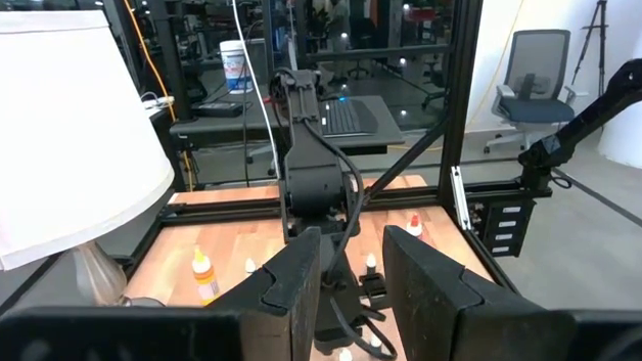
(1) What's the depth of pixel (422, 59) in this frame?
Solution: 3695 millimeters
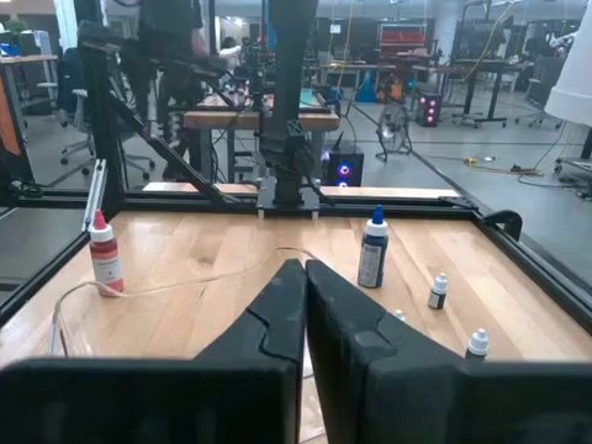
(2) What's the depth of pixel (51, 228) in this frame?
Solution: 2683 millimeters
